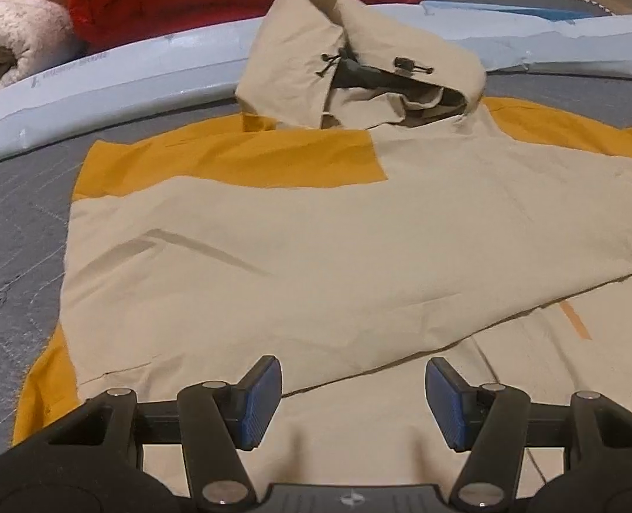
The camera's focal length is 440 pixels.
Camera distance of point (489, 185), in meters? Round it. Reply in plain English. The z-distance from the camera to point (489, 185) is 0.38 m.
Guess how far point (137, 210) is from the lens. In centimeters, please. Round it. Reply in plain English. In camera coordinates, point (137, 210) has a depth of 35 cm.
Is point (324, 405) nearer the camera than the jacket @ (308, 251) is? Yes
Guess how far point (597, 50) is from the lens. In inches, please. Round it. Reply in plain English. In camera coordinates, point (597, 50) has a depth of 25 in.
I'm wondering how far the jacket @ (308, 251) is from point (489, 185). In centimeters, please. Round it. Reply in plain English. Point (489, 185) and the jacket @ (308, 251) are 19 cm apart.
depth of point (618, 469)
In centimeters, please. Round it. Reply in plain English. The range from the camera to point (618, 469) is 5 cm.
